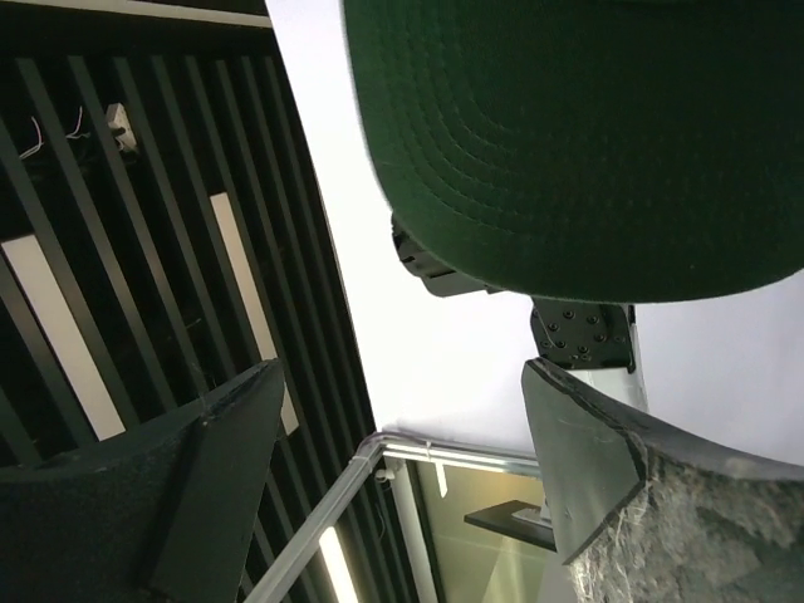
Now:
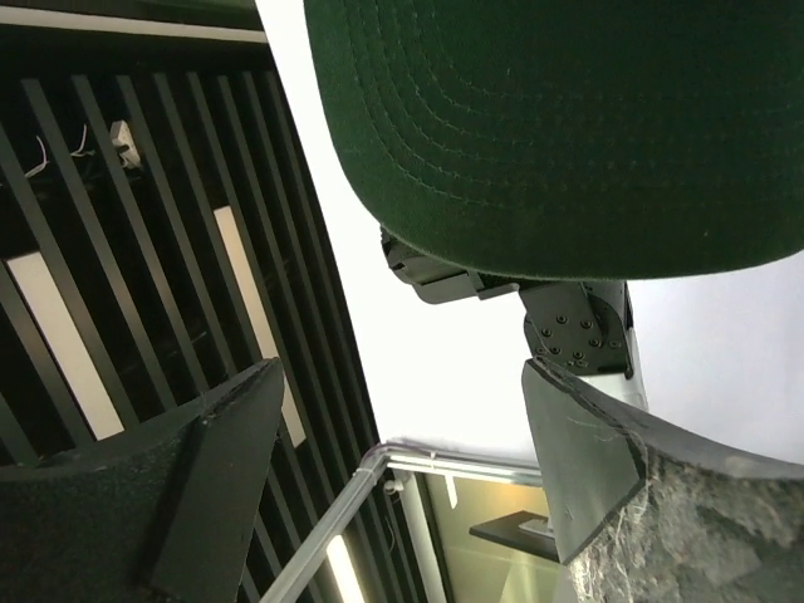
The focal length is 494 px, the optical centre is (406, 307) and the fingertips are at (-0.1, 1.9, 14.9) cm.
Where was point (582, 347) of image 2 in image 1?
[587, 341]
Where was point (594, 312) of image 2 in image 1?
[601, 307]
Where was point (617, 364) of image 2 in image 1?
[620, 359]
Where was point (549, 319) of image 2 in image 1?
[556, 314]
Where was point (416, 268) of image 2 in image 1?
[426, 261]
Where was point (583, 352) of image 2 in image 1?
[588, 346]
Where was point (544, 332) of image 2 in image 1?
[550, 326]
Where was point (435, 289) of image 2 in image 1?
[444, 282]
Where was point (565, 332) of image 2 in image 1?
[572, 326]
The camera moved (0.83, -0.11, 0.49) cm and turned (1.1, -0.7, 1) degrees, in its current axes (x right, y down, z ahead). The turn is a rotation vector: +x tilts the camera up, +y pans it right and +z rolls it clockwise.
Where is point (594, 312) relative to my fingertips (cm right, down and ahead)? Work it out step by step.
Same point in image 1: (601, 307)
Lens distortion: small, but the shift is too small to rely on once the turn is undone
Depth ≈ 28.3 cm
Right of the camera = (x − centre x) × depth ÷ focal length = (594 − 406) × 28.3 ÷ 494 = 10.8 cm
Down from the camera = (y − centre y) × depth ÷ focal length = (312 − 307) × 28.3 ÷ 494 = 0.3 cm
From the fingertips = (right, down, depth) − fingertips = (10.8, 0.3, 28.3) − (-0.1, 1.9, 14.9) = (10.9, -1.6, 13.4) cm
Between the fingers? no
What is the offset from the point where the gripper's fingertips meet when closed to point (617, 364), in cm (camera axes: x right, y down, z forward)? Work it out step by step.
Same point in image 1: (620, 359)
Lens distortion: small, but the shift is too small to rely on once the turn is undone
Depth ≈ 29.9 cm
Right of the camera = (x − centre x) × depth ÷ focal length = (617 − 406) × 29.9 ÷ 494 = 12.8 cm
Down from the camera = (y − centre y) × depth ÷ focal length = (364 − 307) × 29.9 ÷ 494 = 3.4 cm
From the fingertips = (right, down, depth) − fingertips = (12.8, 3.4, 29.9) − (-0.1, 1.9, 14.9) = (12.9, 1.5, 15.0) cm
Between the fingers? no
